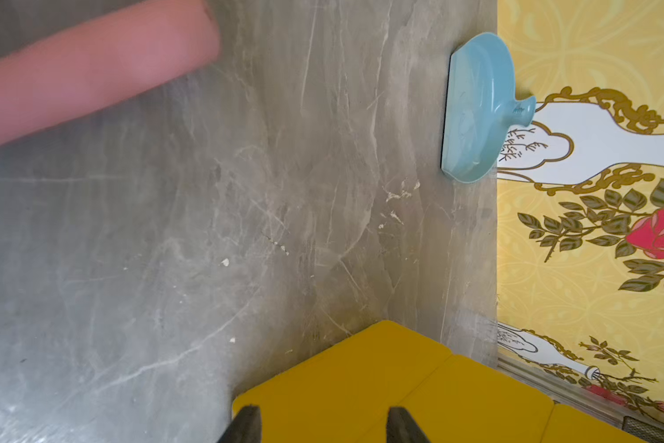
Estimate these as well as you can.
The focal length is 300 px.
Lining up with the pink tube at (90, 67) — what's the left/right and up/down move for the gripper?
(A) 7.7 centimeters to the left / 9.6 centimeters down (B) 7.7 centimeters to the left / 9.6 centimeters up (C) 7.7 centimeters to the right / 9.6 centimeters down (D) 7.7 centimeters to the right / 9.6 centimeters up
B
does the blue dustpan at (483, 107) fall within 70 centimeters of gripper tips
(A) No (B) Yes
B
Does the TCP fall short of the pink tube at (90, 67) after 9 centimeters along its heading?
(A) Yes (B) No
B
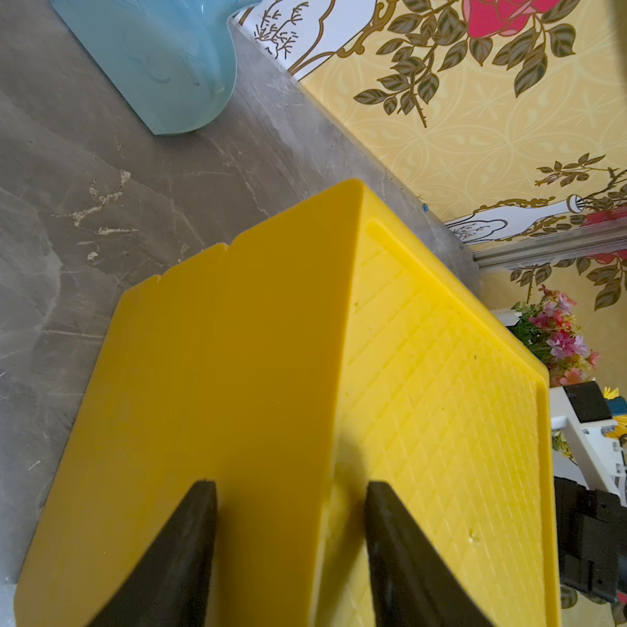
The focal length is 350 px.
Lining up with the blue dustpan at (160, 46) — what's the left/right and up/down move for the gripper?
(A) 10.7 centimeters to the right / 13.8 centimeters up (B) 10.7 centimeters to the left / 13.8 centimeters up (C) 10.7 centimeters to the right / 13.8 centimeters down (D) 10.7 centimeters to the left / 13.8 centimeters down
B
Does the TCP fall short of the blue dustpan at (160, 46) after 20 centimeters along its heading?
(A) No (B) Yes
B
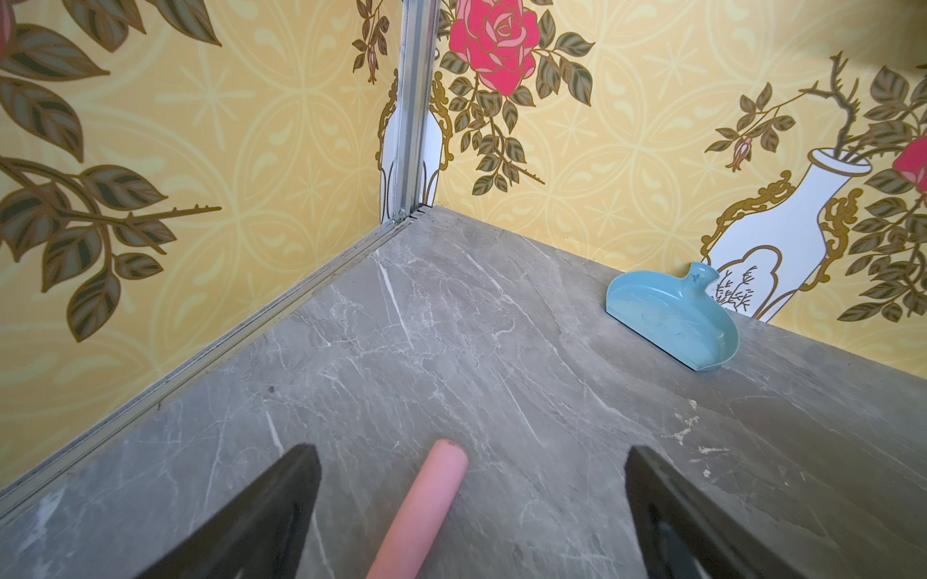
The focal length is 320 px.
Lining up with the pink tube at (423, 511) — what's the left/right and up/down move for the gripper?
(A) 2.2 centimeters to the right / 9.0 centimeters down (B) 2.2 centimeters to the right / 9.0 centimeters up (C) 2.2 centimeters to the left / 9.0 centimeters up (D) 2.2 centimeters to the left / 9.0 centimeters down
D
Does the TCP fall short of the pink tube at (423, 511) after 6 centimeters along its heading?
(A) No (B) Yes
A
